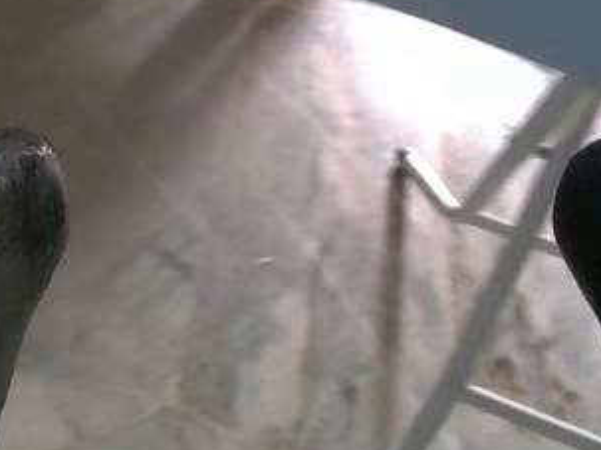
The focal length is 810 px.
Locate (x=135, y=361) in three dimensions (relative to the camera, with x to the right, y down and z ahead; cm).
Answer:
(-18.3, 15.0, 91.3)

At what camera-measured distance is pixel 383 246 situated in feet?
3.524

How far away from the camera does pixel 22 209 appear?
0.087 m

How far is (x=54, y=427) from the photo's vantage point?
85.2cm

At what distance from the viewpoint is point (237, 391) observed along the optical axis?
914 millimetres

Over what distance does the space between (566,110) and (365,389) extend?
399mm

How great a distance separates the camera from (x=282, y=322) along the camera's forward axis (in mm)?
977

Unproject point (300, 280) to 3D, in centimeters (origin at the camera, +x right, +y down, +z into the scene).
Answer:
(-0.1, 6.7, 102.0)

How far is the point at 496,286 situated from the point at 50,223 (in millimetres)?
683

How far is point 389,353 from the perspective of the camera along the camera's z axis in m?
0.977

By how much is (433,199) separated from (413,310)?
0.172m

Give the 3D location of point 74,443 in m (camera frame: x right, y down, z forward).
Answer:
(-0.231, 0.221, 0.846)

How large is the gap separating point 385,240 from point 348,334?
157mm

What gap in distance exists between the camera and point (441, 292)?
1043 mm

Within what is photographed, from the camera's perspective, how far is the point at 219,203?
107.3cm

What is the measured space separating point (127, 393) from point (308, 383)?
0.655 feet

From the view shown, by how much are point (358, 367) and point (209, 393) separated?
17.4 centimetres

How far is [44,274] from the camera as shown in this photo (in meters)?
0.100
